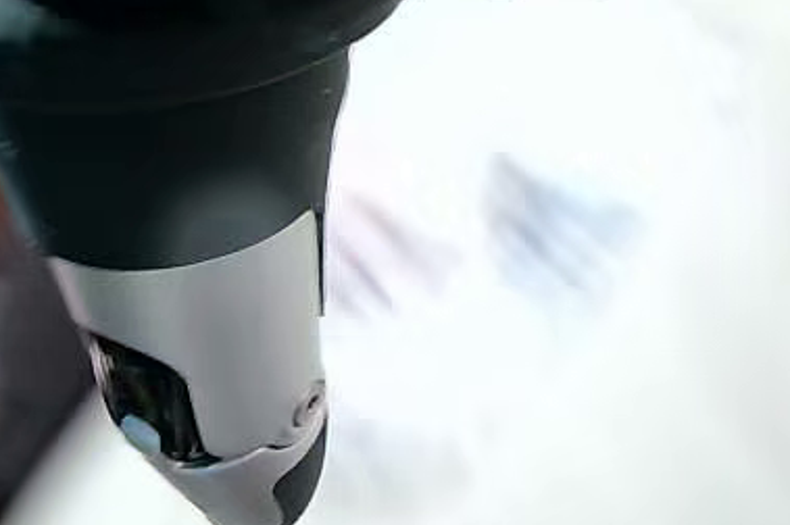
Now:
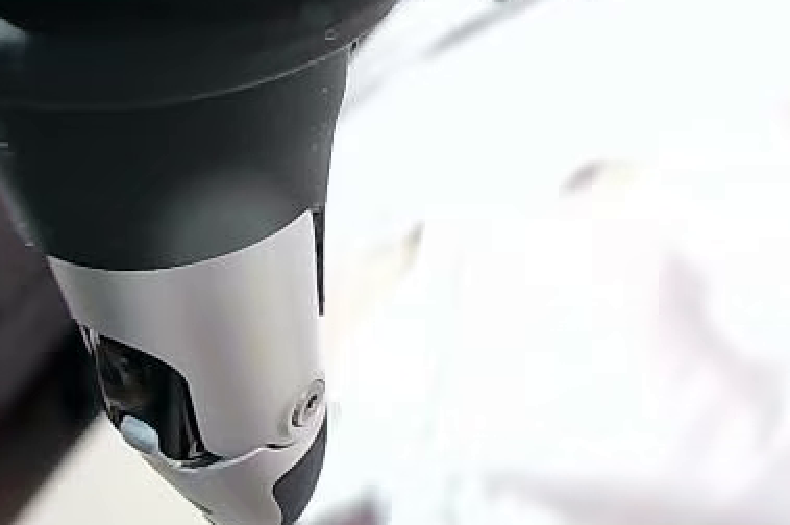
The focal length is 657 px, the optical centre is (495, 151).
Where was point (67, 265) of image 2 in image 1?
on the gripper
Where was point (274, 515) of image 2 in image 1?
on the gripper
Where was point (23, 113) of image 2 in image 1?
on the gripper
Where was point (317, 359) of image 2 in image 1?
on the gripper
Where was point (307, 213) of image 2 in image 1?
on the gripper
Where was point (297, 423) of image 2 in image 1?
on the gripper
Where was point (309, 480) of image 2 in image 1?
on the gripper
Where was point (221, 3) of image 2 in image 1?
on the gripper
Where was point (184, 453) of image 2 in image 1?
on the gripper
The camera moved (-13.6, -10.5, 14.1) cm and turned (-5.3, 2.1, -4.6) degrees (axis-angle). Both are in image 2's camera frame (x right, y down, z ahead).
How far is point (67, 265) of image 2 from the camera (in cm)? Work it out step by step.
Same point in image 1: it moves with the camera, so can't triangulate
Estimated depth ≈ 7.5 cm
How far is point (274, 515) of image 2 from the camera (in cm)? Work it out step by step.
Same point in image 1: it moves with the camera, so can't triangulate
Estimated depth ≈ 10.3 cm
